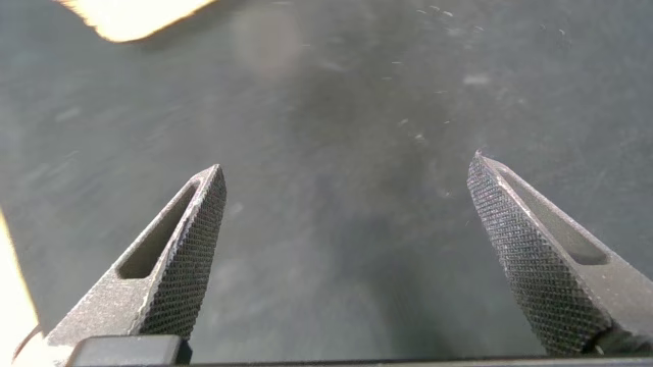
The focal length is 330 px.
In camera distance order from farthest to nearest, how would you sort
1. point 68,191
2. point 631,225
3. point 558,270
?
1. point 68,191
2. point 631,225
3. point 558,270

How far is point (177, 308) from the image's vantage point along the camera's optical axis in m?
0.08

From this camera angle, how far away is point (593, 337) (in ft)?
0.22

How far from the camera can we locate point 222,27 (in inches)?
12.36

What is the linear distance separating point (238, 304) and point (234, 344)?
0.03m

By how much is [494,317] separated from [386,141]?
0.554ft

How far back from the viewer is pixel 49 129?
32.3cm

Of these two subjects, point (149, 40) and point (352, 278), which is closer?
point (352, 278)

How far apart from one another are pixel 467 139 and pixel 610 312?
0.774 ft

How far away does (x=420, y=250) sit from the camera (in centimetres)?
27.5

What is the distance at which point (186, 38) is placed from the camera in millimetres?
315

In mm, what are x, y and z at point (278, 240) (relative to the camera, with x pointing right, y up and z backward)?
(-37, -50, -288)

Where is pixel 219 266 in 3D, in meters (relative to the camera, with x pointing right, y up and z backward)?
(-0.088, -0.074, -0.290)

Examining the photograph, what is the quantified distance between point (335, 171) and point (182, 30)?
203 millimetres

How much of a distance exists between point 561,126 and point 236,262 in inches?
11.84

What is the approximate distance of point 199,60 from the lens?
311 mm

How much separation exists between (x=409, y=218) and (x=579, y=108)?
17.0 cm

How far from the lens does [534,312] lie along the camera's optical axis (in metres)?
0.09

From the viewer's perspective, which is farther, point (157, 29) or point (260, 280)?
point (157, 29)

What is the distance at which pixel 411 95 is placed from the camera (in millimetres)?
289

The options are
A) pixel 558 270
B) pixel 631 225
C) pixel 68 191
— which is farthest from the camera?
pixel 68 191

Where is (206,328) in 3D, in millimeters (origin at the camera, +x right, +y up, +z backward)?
(-99, -128, -286)
